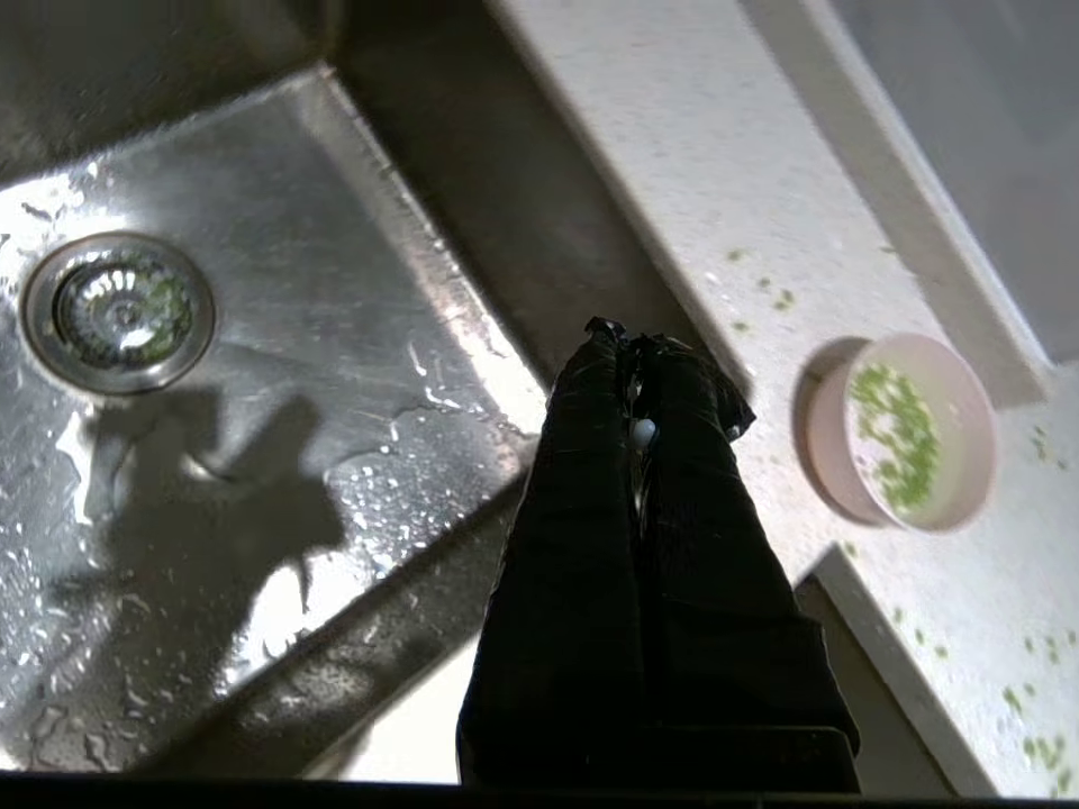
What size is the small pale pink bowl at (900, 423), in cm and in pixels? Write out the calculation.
Physical size ≈ 11.5 cm
Opposite edges: (900, 334), (900, 525)
Size in pixels = 525 - 334 = 191 px
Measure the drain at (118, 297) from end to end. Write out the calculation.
Physical size ≈ 11.5 cm
Opposite edges: (118, 233), (118, 393)
Size in pixels = 393 - 233 = 160 px
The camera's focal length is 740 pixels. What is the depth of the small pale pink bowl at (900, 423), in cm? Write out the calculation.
Distance = focal length × physical size / size in pixels = 740 × 11.5 / 191 = 44.6 cm
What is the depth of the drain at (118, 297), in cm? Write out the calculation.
Distance = focal length × physical size / size in pixels = 740 × 11.5 / 160 = 53.2 cm
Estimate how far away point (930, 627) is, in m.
0.462
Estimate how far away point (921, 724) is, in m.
0.483
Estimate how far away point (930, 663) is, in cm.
45.7
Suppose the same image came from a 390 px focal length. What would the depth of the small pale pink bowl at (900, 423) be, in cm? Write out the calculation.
Distance = focal length × physical size / size in pixels = 390 × 11.5 / 191 = 23.5 cm
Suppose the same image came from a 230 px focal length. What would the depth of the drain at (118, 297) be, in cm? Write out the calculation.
Distance = focal length × physical size / size in pixels = 230 × 11.5 / 160 = 16.5 cm
